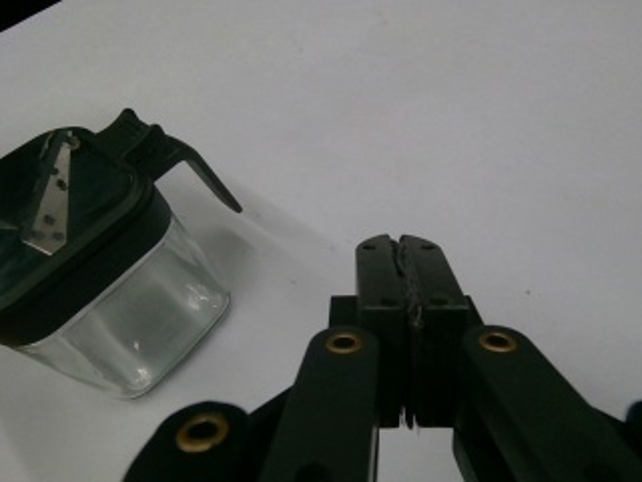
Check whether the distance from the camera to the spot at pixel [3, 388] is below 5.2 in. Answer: Nope.
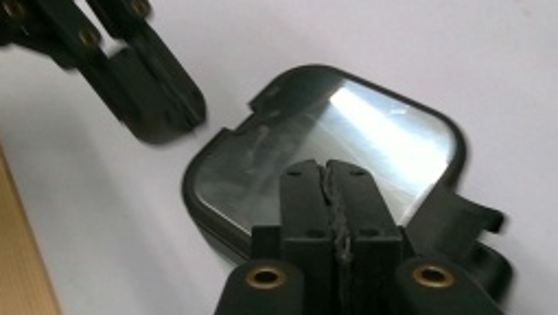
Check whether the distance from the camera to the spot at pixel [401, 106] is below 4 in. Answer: Nope.
